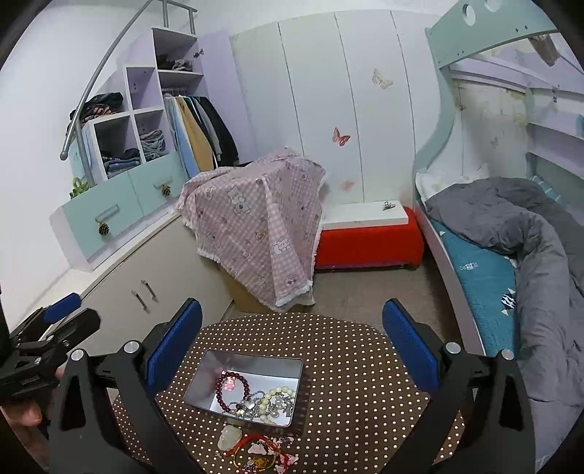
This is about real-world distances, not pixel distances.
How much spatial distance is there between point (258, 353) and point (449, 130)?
64.92 inches

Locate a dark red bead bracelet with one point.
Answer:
(219, 394)

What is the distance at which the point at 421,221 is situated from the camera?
4.291ft

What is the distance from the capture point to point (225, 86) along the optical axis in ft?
4.189

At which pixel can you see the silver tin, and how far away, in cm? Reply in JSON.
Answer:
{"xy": [219, 365], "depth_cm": 29.0}

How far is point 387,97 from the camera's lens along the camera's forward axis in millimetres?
1161

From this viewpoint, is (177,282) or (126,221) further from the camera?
(177,282)

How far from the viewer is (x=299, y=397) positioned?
8.61 inches

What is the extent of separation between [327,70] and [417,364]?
1.599m

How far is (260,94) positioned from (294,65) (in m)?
0.322

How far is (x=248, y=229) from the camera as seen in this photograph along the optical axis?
3.340 ft

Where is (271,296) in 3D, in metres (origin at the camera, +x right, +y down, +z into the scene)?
(-0.104, 0.305, 1.142)

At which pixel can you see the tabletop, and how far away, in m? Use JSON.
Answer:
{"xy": [347, 365], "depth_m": 0.283}

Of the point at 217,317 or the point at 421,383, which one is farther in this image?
the point at 217,317

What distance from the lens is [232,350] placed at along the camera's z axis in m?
0.347

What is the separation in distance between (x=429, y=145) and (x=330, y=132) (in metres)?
0.698

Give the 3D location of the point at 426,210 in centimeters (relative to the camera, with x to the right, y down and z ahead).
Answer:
(81.1, -16.3, 116.6)

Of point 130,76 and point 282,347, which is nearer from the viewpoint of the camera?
point 282,347

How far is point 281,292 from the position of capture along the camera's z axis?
100.8 cm

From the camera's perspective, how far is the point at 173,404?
0.820 feet
